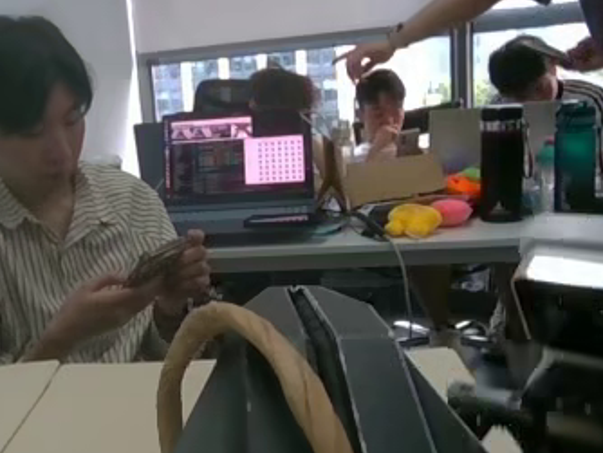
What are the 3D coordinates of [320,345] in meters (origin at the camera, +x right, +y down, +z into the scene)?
(0.002, 0.013, 0.077)

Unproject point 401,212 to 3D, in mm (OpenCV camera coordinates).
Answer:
(182, -25, 1358)

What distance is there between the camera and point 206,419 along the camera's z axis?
0.070m

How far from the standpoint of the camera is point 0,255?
94.8 cm

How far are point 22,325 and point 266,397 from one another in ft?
3.194

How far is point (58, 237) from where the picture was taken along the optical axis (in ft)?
3.230

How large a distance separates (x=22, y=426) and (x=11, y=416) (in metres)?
0.029

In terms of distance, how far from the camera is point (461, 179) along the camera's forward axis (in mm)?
1530

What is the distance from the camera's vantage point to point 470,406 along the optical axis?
28.8cm

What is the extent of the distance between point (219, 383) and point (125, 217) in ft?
3.342

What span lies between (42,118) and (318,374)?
0.910 metres

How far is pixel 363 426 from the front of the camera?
0.066 metres

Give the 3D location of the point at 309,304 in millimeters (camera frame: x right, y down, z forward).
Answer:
(1, 10, 89)

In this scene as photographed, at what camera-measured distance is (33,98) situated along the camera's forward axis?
890 mm

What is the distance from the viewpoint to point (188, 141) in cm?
153.0

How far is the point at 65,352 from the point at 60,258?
0.490 feet

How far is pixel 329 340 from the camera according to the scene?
78 millimetres
